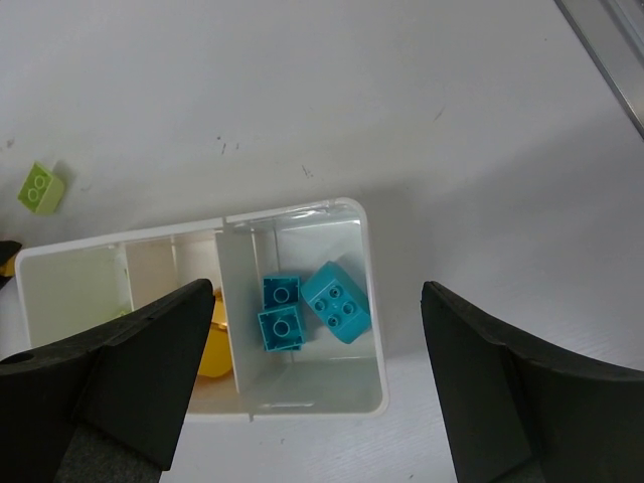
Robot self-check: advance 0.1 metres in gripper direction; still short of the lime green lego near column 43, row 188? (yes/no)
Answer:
Yes
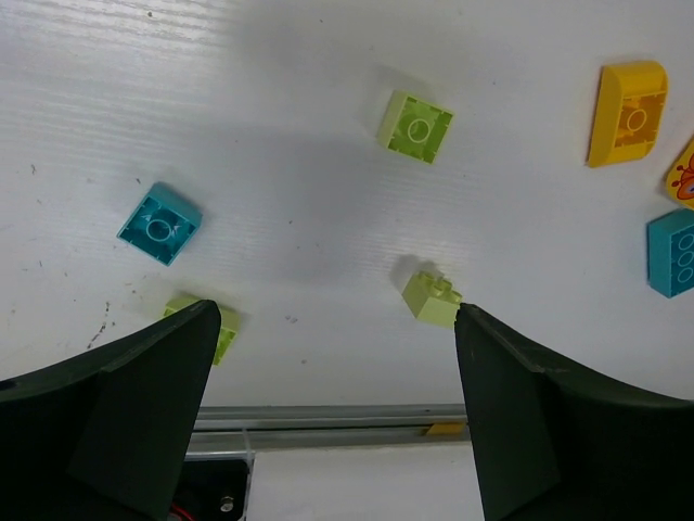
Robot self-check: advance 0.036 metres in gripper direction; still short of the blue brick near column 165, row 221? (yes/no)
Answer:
Yes
